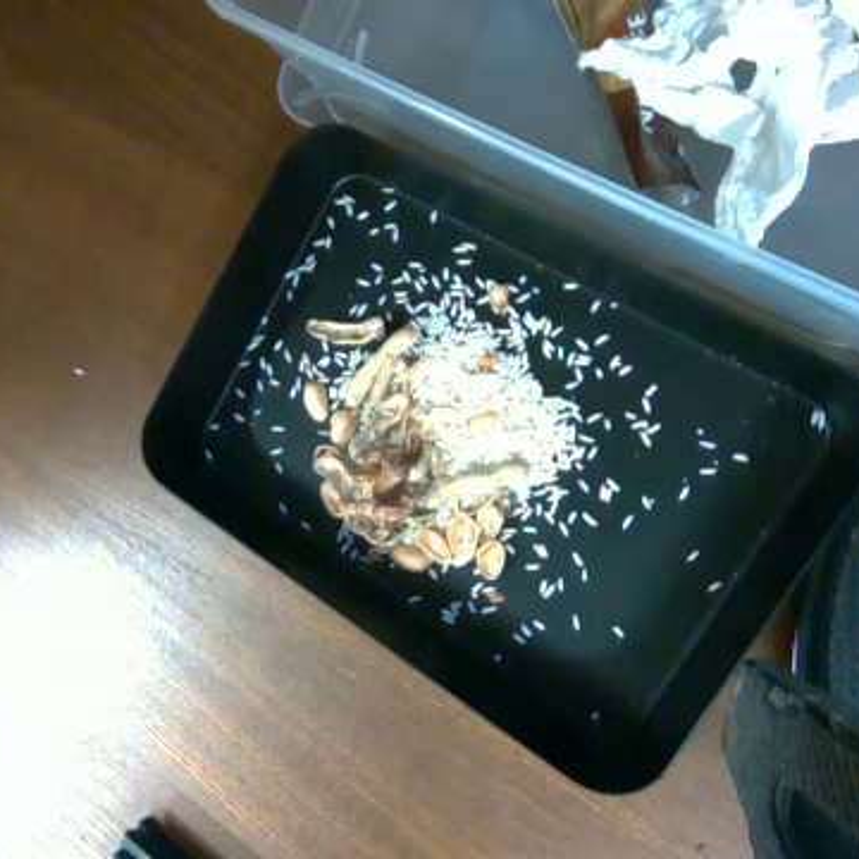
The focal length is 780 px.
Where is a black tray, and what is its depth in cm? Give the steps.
Location: (597, 690)
Edge pixels: (207, 309), (772, 608)
Size in the image = √((772 - 207)² + (608 - 309)²) = 639 px
Physical size ≈ 28.1 cm
Distance from the camera = focal length · physical size / size in the image = 780 · 28.1 / 639 = 34.3 cm
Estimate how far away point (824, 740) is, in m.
0.076
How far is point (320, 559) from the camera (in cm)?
38.3
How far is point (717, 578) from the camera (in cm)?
32.5
